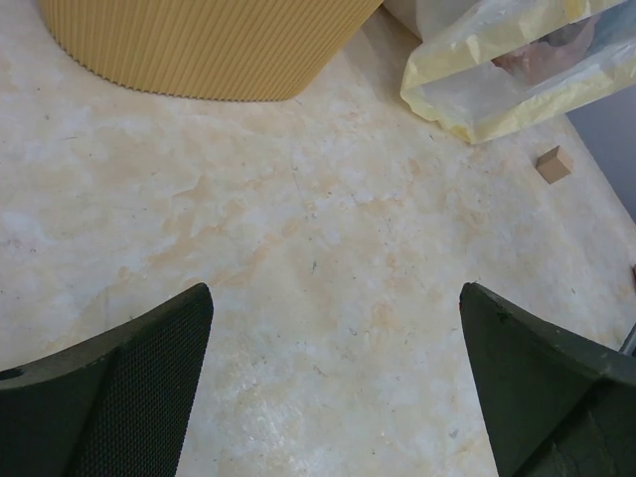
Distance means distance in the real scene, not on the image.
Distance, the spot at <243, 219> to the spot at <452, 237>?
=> about 20.3 cm
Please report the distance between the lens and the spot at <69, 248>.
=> about 22.4 cm
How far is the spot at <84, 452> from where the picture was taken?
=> about 7.7 cm
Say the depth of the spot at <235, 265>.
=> about 26.8 cm
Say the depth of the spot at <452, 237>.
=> about 39.1 cm
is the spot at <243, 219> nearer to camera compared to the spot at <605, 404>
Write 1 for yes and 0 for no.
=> 0
